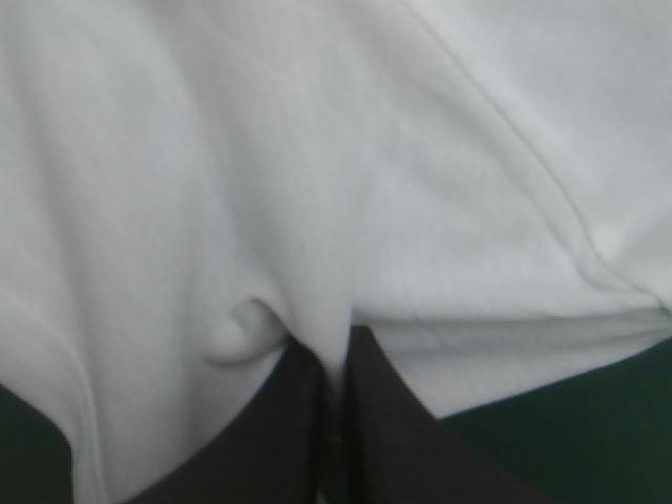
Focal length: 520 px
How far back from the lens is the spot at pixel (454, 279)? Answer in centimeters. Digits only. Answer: 11.4
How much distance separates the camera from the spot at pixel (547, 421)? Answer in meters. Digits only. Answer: 0.126
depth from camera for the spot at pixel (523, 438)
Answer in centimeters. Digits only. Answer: 12.6
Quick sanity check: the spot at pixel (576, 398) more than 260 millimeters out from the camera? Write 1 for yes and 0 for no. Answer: 0
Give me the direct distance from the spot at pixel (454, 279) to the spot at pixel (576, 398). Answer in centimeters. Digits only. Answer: 4.5
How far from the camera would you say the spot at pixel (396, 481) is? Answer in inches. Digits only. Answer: 2.4
